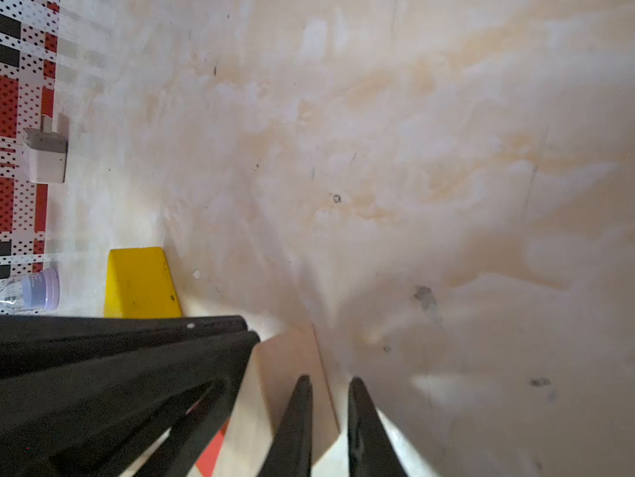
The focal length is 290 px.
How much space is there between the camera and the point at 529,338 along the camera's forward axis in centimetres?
7.5

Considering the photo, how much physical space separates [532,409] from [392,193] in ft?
0.215

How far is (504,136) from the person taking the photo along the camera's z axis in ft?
0.252

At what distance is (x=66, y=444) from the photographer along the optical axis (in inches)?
2.71

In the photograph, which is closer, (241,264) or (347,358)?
(347,358)

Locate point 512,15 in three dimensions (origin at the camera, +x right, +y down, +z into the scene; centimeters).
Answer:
(5.1, -5.4, 7.5)

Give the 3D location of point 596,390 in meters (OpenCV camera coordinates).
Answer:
(0.065, 0.032, 0.068)

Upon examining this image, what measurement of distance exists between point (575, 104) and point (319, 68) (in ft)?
0.268

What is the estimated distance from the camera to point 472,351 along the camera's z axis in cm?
8.3

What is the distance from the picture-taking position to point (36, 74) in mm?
371

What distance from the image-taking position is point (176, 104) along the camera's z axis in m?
0.177

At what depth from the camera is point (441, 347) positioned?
88mm

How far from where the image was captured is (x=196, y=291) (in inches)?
6.56

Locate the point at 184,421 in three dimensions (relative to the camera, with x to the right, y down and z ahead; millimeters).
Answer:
(-43, 55, 98)

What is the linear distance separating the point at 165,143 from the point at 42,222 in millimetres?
377

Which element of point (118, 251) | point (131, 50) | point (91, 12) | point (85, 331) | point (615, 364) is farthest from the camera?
point (91, 12)

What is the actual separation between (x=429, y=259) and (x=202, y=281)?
12.3 cm

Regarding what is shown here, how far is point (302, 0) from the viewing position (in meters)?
0.117

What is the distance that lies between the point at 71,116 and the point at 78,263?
13.7cm

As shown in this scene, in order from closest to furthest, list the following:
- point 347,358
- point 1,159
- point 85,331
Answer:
point 85,331 < point 347,358 < point 1,159

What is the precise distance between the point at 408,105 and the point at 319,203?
0.045 m

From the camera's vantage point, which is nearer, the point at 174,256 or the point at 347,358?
the point at 347,358

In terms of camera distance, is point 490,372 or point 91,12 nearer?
point 490,372
